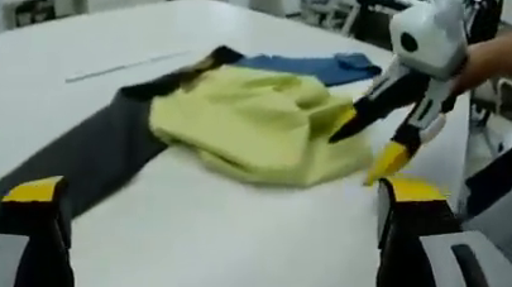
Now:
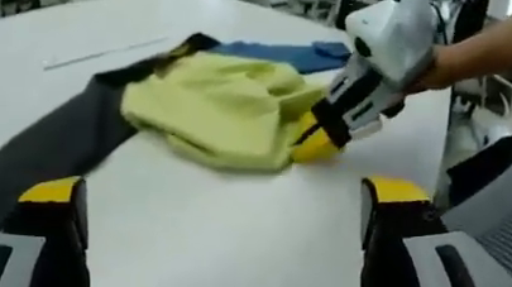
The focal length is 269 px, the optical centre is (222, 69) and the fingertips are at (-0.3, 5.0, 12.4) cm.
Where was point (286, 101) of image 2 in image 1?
[315, 115]
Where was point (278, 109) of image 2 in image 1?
[308, 123]
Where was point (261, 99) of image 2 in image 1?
[290, 113]
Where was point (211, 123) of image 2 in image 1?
[241, 137]
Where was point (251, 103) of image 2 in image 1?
[281, 117]
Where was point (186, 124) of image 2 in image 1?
[216, 139]
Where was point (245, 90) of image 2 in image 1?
[274, 104]
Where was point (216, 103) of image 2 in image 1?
[245, 117]
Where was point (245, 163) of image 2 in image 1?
[278, 178]
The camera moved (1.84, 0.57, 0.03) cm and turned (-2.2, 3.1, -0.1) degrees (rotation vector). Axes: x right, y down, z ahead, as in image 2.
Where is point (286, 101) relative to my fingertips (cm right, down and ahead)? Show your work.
In image 1: (315, 115)
Lens distortion: too large to triangulate
Depth by eye ≈ 32.0 cm
Right of the camera ≈ 7.8 cm
Down from the camera ≈ 4.0 cm
Offset = (right, down, depth) - fingertips = (7.8, 4.0, 32.0) - (-0.3, 5.0, 12.4) = (8.1, -1.0, 19.6) cm
Between the fingers? no
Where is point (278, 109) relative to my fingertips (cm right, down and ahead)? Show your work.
In image 1: (308, 123)
Lens distortion: too large to triangulate
Depth by eye ≈ 30.8 cm
Right of the camera ≈ 6.6 cm
Down from the camera ≈ 4.7 cm
Offset = (right, down, depth) - fingertips = (6.6, 4.7, 30.8) - (-0.3, 5.0, 12.4) = (6.9, -0.3, 18.4) cm
Between the fingers? no
